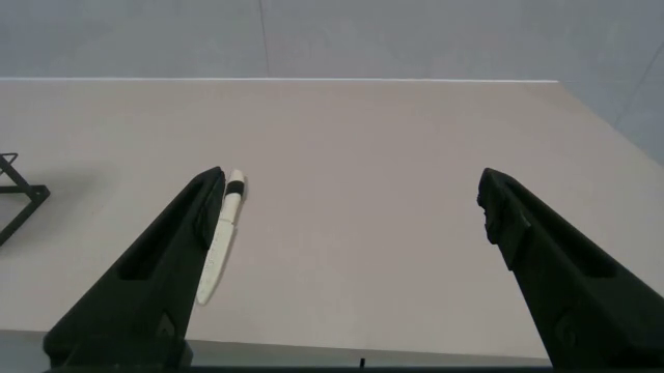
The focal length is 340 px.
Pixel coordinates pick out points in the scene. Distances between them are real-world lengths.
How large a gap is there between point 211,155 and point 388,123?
11.03 inches

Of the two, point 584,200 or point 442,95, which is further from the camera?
point 442,95

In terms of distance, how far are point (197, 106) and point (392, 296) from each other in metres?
0.491

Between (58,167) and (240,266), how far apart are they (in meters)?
0.346

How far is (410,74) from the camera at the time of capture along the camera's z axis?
74.1 cm

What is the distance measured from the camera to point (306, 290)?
0.322 metres

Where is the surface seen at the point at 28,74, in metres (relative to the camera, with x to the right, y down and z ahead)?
(-0.655, -0.243, 0.730)

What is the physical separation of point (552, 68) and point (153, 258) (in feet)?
2.891

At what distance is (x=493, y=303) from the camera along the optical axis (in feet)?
1.037

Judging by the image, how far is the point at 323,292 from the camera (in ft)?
1.051

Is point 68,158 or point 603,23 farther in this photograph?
point 603,23

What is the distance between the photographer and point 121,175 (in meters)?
0.460

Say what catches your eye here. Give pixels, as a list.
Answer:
- knife [221, 235]

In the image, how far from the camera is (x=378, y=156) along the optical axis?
473mm

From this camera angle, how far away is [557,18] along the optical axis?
0.663 m

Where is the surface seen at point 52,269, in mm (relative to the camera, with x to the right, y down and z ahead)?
(-283, 87, 342)

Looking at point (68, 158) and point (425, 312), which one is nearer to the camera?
point (425, 312)

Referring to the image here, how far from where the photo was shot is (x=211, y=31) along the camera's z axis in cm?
69.4
